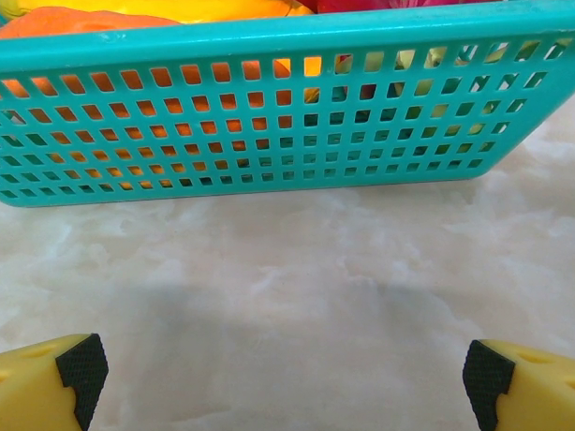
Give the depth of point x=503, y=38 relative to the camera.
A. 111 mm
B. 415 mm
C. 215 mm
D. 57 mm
A

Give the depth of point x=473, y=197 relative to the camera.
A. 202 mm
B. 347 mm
A

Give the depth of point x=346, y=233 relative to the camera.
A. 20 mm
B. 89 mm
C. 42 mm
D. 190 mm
D

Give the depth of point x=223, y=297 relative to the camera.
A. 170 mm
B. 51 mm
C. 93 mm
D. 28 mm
A

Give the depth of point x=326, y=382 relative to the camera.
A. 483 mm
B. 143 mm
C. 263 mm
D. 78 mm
B

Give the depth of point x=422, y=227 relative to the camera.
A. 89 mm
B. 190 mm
B

